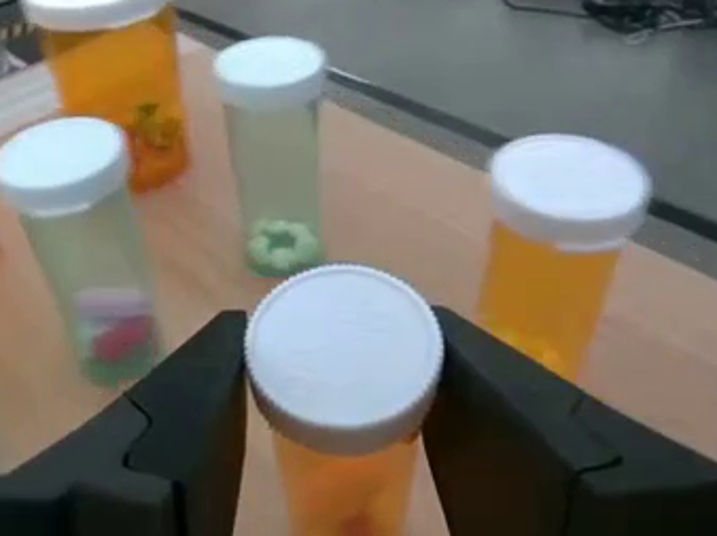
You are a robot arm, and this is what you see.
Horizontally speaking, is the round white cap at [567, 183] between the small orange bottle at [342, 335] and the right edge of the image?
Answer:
yes
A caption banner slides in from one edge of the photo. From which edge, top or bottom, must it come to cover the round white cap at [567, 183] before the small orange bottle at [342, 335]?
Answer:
top
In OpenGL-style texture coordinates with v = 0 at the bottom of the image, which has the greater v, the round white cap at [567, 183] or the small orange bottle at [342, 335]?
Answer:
the round white cap
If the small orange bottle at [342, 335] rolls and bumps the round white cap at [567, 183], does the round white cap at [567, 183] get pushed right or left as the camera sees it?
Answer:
right
